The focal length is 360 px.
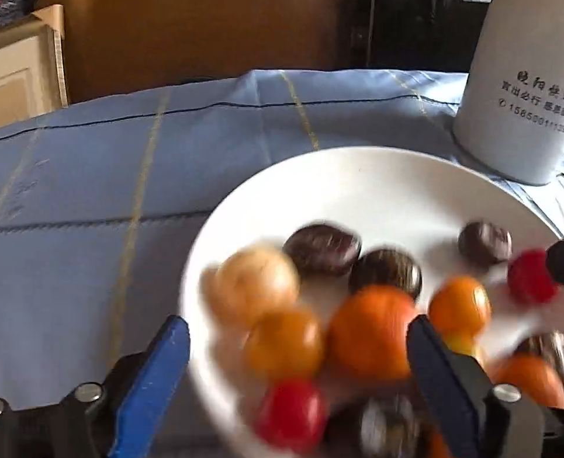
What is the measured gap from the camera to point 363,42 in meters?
0.971

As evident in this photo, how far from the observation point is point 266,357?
0.149 metres

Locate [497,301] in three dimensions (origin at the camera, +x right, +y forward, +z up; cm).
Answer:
(14.2, 20.4, -4.8)

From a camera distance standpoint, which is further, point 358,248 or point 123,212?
point 123,212

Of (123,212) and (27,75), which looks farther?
(27,75)

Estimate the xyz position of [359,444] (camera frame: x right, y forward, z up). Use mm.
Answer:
(30, 124, -87)

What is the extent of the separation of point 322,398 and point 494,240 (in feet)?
0.518

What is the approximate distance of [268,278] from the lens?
175mm

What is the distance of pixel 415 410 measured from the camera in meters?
0.137

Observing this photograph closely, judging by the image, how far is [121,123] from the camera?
1.186 ft

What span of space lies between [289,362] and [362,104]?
33.9 centimetres

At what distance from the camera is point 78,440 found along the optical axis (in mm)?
56

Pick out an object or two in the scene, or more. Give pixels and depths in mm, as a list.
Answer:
- red fruit (530, 278): 182 mm
- tall white thermos jug (530, 79): 251 mm
- white bowl (361, 190): 266 mm

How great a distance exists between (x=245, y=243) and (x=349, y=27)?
38.06 inches

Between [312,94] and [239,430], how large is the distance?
381 mm

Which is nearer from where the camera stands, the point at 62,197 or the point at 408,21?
the point at 62,197

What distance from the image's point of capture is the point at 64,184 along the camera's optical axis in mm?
286

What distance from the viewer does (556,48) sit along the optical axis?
223mm
